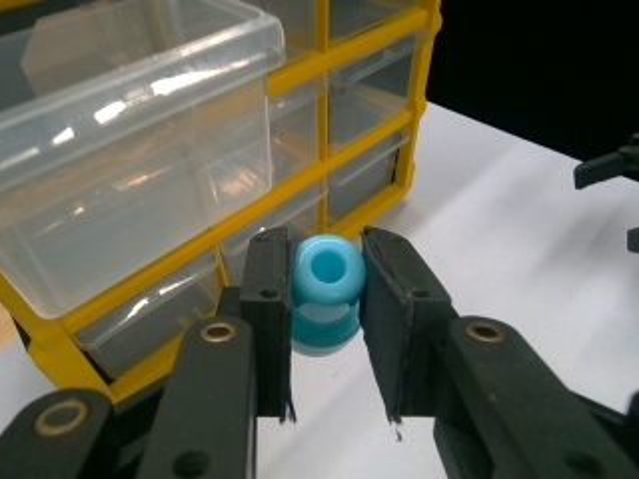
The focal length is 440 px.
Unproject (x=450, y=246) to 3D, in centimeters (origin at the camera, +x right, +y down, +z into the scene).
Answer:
(13.7, 0.7, 47.4)

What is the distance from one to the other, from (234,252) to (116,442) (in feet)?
0.937

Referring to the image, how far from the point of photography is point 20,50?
0.155 metres

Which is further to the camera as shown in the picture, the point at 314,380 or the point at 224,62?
the point at 314,380

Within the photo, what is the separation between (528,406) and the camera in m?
0.057

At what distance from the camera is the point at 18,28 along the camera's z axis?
0.553 ft

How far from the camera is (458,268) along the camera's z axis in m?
0.453

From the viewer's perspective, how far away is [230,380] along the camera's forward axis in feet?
0.196

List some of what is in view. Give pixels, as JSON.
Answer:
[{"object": "small blue spool", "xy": [326, 290]}, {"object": "pulled-out clear drawer", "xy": [84, 128]}]

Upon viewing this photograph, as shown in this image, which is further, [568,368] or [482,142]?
[482,142]

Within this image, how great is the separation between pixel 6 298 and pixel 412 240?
1.230 feet

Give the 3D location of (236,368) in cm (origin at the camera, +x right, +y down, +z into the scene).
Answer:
(-1.2, 1.9, 6.2)

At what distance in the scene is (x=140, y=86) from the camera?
122 mm

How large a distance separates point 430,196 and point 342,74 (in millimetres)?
241

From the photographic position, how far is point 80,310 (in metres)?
0.267

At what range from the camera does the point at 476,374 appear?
2.50 inches

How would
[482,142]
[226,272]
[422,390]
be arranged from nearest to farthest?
[422,390]
[226,272]
[482,142]

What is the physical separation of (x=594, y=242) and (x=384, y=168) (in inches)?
9.08
